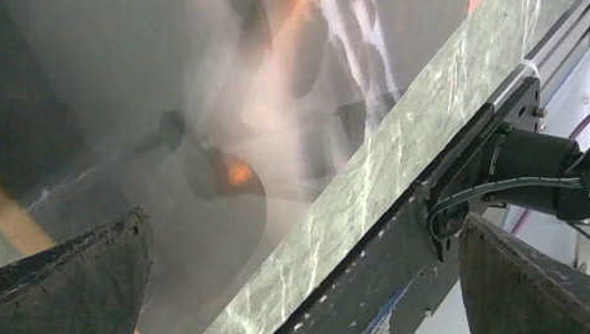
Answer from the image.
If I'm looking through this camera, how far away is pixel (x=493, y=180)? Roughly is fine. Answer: 42 centimeters
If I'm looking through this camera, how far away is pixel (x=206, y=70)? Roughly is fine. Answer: 21 centimeters
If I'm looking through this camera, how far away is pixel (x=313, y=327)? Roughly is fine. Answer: 31 centimeters
